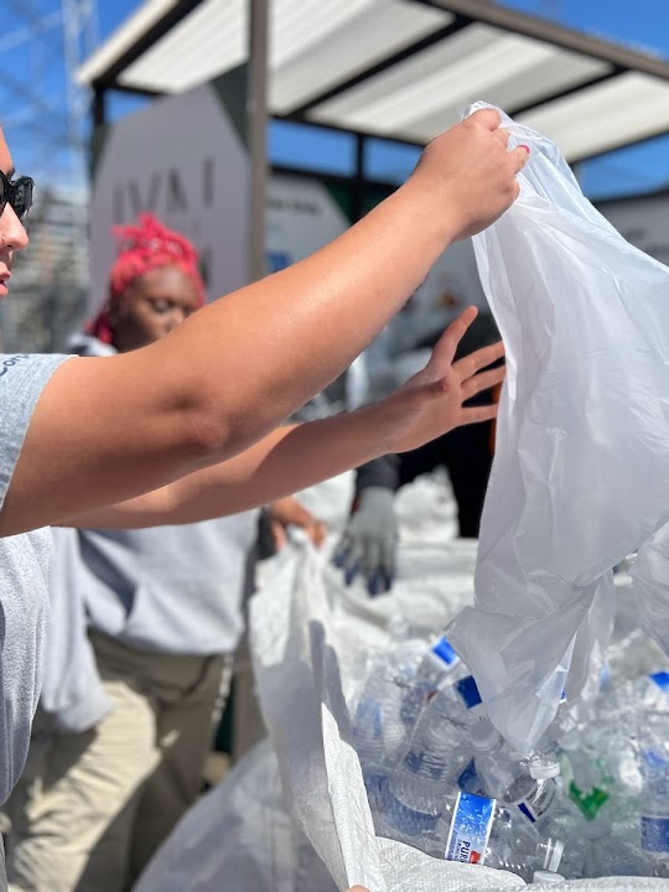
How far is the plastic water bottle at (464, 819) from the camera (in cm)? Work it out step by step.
Endpoints: (367, 795), (563, 856)
Real size ≈ 27.3 cm
Apparent size = √((563 − 367)² + (856 − 795)²) = 205 px
Focal length ≈ 860 px
Distance from the camera = focal length × real size / apparent size = 860 × 27.3 / 205 = 114.5 cm
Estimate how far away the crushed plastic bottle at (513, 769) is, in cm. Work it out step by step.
Endpoints: (470, 736), (558, 787)
Real size ≈ 13.9 cm
Apparent size = √((558 − 470)² + (787 − 736)²) = 102 px
Distance from the camera = focal length × real size / apparent size = 860 × 13.9 / 102 = 117.2 cm
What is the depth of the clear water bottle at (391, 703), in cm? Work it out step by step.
Endpoints: (415, 639), (364, 768)
Real size ≈ 21.1 cm
Apparent size = √((415 − 364)² + (768 − 639)²) = 139 px
Distance from the camera = focal length × real size / apparent size = 860 × 21.1 / 139 = 130.5 cm
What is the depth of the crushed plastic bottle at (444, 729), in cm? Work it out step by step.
Endpoints: (469, 675), (428, 779)
Real size ≈ 16.3 cm
Apparent size = √((469 − 428)² + (779 − 675)²) = 112 px
Distance from the camera = focal length × real size / apparent size = 860 × 16.3 / 112 = 125.2 cm
